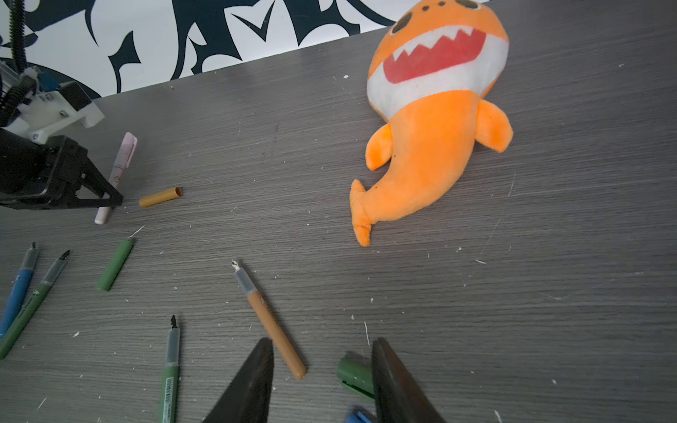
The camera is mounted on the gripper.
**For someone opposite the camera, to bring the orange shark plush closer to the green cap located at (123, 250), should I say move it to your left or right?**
right

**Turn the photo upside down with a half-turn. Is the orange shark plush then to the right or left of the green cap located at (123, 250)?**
left

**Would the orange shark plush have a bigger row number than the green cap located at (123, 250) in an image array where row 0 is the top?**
no

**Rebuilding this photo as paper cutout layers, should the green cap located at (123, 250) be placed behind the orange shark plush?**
yes

